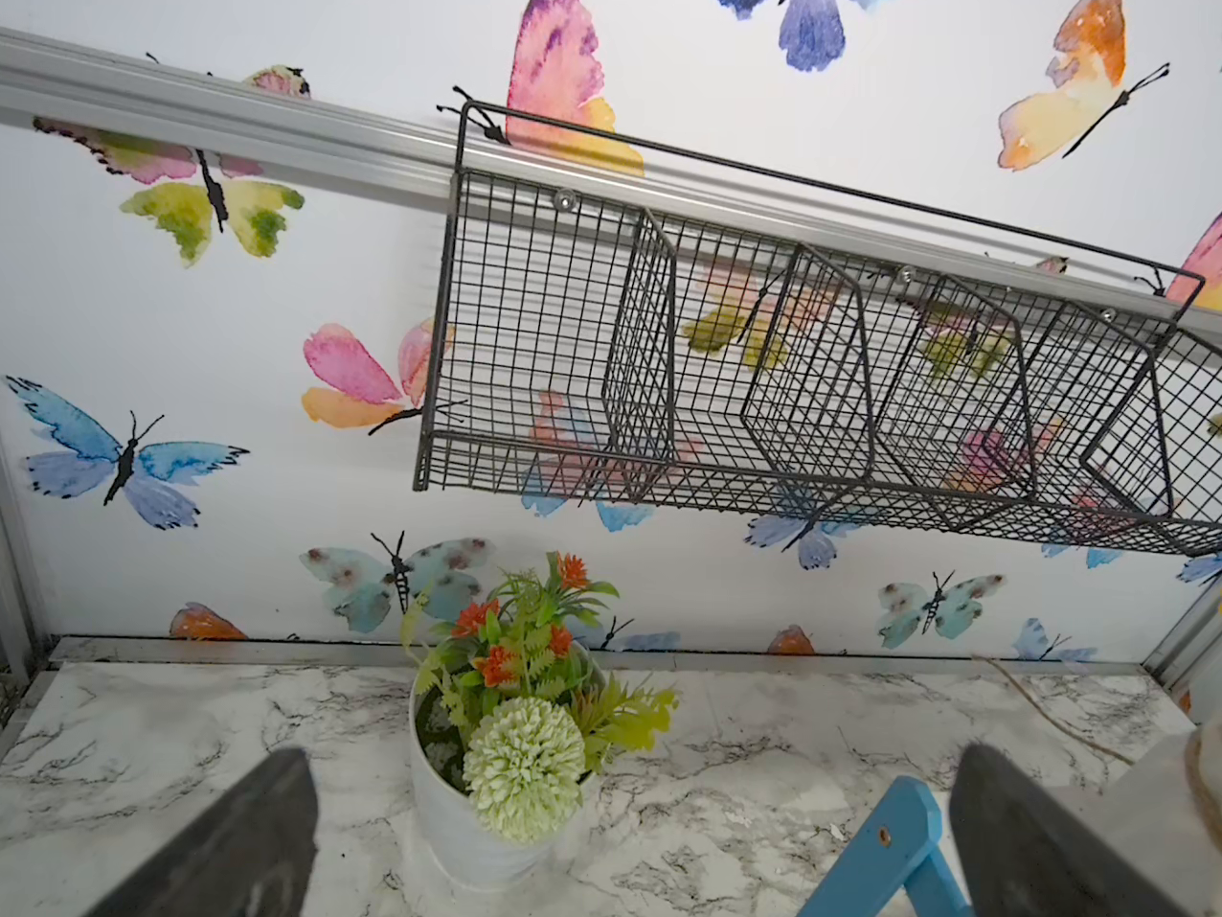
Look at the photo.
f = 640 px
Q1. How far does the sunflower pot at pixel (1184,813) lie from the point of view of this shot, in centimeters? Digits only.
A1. 18.5

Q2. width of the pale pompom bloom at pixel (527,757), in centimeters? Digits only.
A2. 6.0

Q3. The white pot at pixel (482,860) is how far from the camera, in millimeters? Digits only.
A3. 395

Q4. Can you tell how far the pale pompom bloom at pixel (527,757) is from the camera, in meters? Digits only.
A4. 0.334

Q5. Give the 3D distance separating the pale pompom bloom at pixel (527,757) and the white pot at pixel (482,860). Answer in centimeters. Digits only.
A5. 11.6

